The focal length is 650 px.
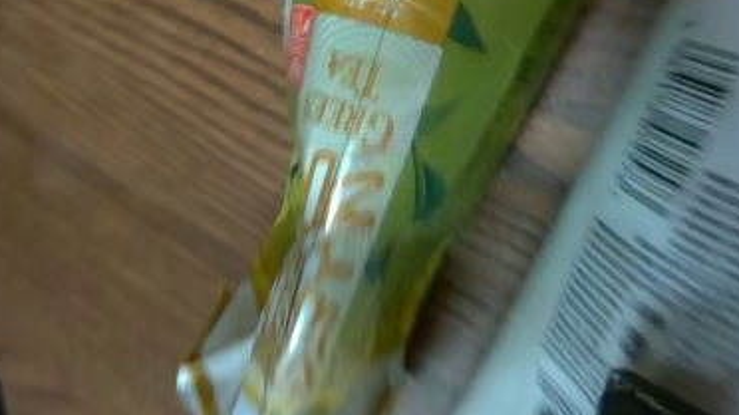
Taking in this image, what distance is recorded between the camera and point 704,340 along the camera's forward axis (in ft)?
0.326

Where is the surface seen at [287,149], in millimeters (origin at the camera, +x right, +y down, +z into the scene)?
(-23, -16, 179)

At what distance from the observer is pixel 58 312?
230 mm

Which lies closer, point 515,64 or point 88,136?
point 515,64

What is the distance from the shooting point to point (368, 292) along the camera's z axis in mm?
118

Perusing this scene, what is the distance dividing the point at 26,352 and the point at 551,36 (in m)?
0.226

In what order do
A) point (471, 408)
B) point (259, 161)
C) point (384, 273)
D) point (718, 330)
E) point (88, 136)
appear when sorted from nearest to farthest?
point (718, 330), point (384, 273), point (471, 408), point (259, 161), point (88, 136)

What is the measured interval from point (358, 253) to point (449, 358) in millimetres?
72

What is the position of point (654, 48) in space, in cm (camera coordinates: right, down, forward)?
(4.5, -2.5, 10.6)

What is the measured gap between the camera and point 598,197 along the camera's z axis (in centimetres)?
11.3

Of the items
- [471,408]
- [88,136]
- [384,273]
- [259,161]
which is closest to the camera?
[384,273]

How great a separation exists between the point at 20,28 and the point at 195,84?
0.078 metres

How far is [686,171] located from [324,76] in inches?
2.24

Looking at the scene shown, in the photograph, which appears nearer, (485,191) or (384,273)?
(384,273)

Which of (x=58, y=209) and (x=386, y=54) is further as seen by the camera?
(x=58, y=209)

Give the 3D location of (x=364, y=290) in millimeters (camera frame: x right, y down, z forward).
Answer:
(-1, 15, 117)

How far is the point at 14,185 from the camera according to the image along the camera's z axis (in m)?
0.226

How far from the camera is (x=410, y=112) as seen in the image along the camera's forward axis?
10.6cm

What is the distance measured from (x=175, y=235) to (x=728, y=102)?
15.6cm

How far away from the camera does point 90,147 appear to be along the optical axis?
0.208 meters

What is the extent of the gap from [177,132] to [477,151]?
0.109 metres

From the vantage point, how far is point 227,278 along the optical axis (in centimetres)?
19.6

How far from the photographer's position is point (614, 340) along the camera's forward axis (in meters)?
0.110
